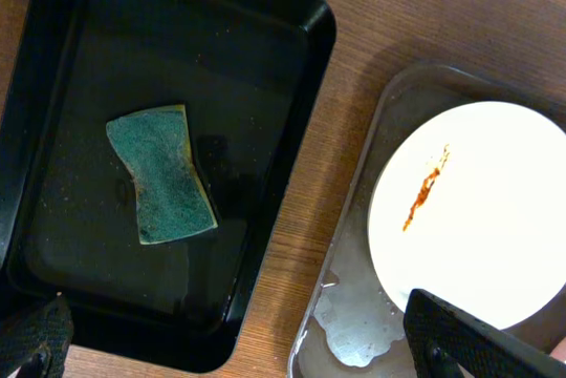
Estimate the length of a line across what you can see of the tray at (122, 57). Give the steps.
True span: about 19.0 cm
Edge pixels: (2, 124), (283, 194)
Span in pixels = sqrt((283 - 2)^2 + (194 - 124)^2) = 290 px
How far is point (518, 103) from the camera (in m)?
0.28
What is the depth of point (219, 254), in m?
0.28
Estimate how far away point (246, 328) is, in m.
0.28
